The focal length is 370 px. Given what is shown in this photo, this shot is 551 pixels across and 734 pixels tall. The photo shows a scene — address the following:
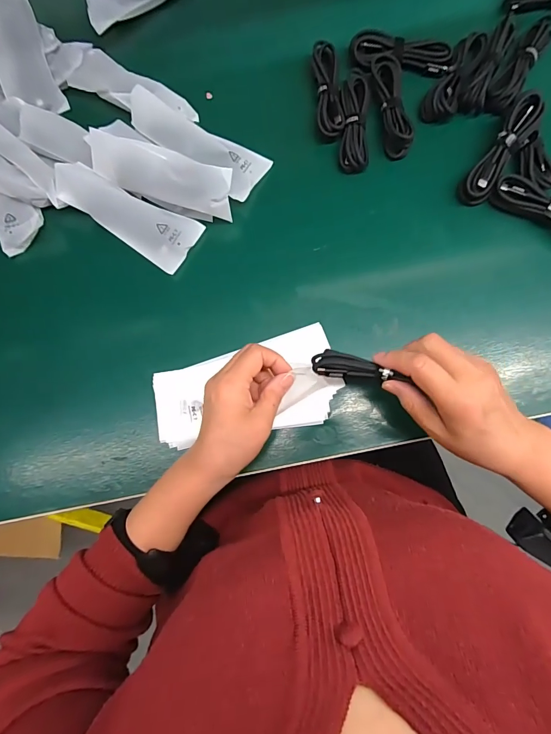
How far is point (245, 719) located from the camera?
160 mm

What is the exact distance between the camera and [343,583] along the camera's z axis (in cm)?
20.4

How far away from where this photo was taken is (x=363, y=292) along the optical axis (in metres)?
0.397

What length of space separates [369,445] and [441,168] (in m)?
0.309

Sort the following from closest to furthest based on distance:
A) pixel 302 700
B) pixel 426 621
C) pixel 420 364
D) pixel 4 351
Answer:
1. pixel 302 700
2. pixel 426 621
3. pixel 420 364
4. pixel 4 351

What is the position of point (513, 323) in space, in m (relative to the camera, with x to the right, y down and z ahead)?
(0.244, -0.045, 0.385)

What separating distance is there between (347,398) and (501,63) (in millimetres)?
411

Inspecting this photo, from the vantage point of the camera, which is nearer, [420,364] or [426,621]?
[426,621]

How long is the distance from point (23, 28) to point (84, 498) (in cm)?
51.7

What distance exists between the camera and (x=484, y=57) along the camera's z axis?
406 mm

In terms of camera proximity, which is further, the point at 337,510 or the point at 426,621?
the point at 337,510

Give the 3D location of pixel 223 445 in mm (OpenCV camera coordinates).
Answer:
(-42, 63, 301)

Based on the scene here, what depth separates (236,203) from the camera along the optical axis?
40.4 centimetres

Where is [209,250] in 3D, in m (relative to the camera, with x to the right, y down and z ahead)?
(-0.074, -0.131, 0.419)

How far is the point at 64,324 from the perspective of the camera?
89.3 cm

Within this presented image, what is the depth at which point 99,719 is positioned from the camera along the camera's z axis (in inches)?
7.64

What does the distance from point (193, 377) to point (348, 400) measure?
0.161 metres

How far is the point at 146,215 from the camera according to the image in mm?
396

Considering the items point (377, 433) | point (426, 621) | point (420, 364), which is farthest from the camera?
point (377, 433)

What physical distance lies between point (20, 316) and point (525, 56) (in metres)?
0.953

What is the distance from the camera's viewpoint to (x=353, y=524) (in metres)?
0.235

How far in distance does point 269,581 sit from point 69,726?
0.144 metres
